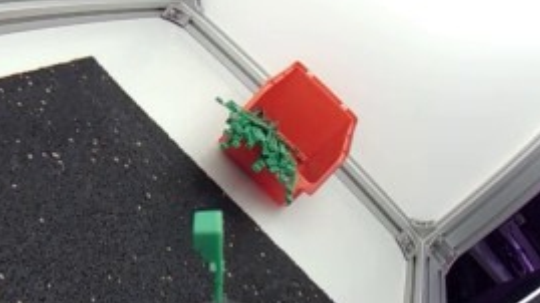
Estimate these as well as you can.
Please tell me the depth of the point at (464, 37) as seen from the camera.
The z-distance from the camera to the point at (464, 37) is 77.7 centimetres.

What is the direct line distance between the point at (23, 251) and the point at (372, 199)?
The real-world distance between the point at (23, 251) and the point at (372, 199) is approximately 69.8 centimetres.

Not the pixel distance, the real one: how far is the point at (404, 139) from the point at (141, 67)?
The distance of the point at (404, 139) from the point at (141, 67) is about 51.1 centimetres.

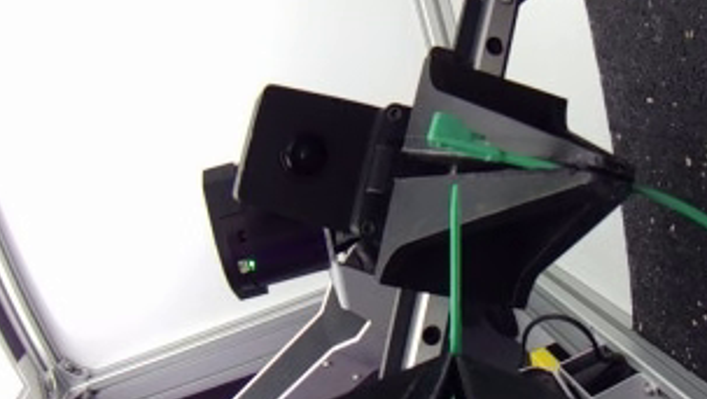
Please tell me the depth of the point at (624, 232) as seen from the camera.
The z-distance from the camera to the point at (624, 232) is 44.4 centimetres.

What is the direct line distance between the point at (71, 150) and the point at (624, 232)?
The real-world distance between the point at (71, 150) and the point at (624, 232) is approximately 73.0 centimetres.

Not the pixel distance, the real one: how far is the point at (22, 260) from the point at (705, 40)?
The distance of the point at (22, 260) from the point at (705, 40) is about 90.0 centimetres.

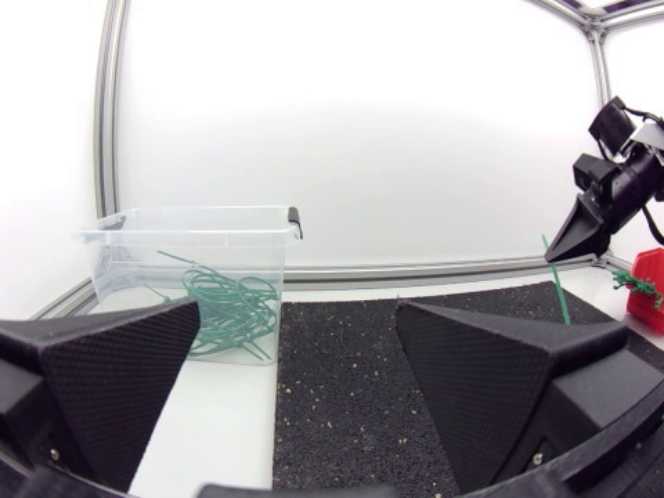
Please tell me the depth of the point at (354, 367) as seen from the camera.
The z-distance from the camera to the point at (354, 367) is 35.5 centimetres.

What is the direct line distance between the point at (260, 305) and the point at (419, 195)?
The real-world distance between the point at (260, 305) and the point at (419, 195) is approximately 43.7 centimetres.

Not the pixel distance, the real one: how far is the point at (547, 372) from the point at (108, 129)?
The distance of the point at (547, 372) from the point at (108, 129) is about 69.1 centimetres.

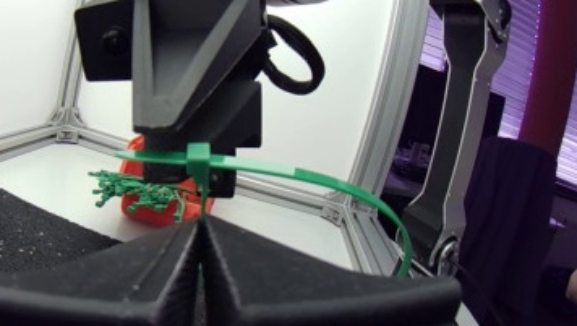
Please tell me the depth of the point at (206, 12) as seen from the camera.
The z-distance from the camera to the point at (206, 12) is 13.0 centimetres.

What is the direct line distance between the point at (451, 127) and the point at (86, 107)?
The real-world distance between the point at (451, 127) and the point at (86, 107) is approximately 78.8 centimetres.

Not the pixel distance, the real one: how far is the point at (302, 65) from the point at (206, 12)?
The distance of the point at (302, 65) from the point at (206, 12) is about 67.9 centimetres.

